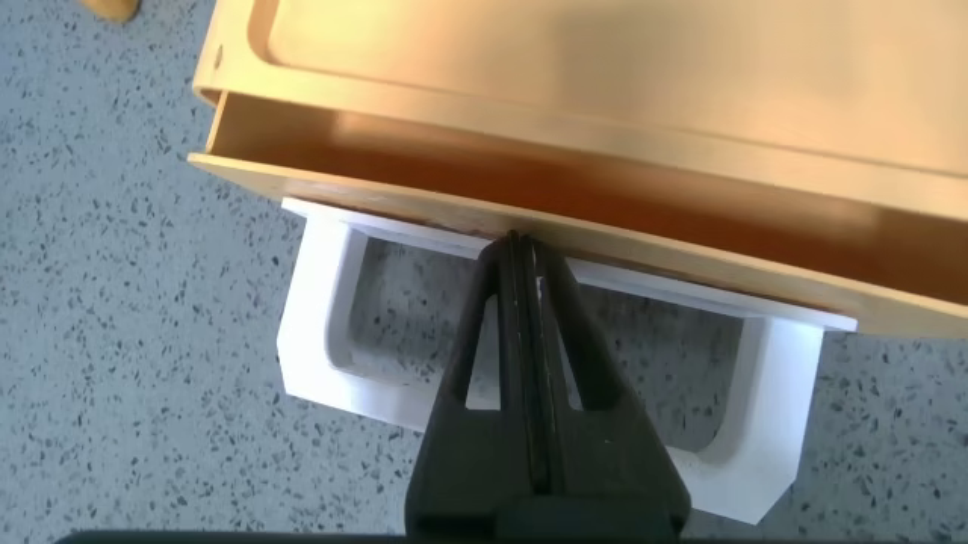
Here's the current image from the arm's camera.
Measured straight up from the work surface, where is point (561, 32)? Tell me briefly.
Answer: Point (561, 32) is 7 centimetres above the work surface.
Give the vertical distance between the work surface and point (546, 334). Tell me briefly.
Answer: Point (546, 334) is 8 centimetres above the work surface.
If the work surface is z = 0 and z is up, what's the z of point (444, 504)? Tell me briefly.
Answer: Point (444, 504) is 11 centimetres above the work surface.
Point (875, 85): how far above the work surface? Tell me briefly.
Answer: Relative to the work surface, the height of point (875, 85) is 7 centimetres.
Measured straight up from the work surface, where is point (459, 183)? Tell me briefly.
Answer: Point (459, 183) is 5 centimetres above the work surface.
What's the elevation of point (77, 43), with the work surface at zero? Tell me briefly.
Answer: Point (77, 43) is 0 centimetres above the work surface.
